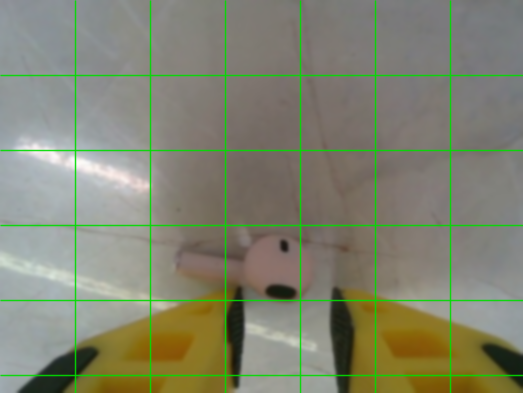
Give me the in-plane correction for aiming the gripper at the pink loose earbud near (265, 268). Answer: The sideways and vertical offset from the gripper's axis to the pink loose earbud near (265, 268) is 0.5 centimeters left and 1.5 centimeters up.
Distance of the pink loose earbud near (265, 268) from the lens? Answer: From where the picture was taken, the pink loose earbud near (265, 268) is about 8.4 centimeters away.
